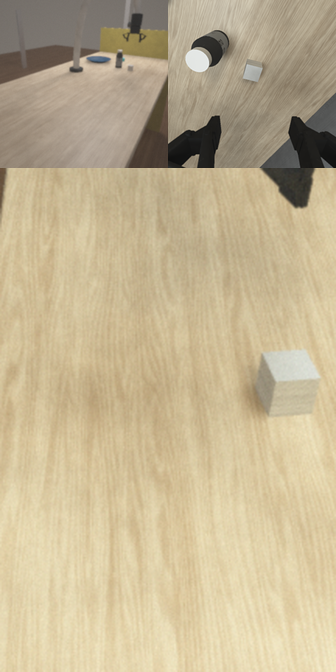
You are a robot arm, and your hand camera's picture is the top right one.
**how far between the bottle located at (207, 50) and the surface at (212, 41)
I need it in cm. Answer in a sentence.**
It's about 2.4 cm.

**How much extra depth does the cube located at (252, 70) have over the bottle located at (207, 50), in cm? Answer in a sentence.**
It's 9.7 cm deeper.

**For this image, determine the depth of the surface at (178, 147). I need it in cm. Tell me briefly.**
8.9 cm, roughly.

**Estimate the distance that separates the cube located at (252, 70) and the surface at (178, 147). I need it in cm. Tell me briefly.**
Around 19.3 cm, point to point.

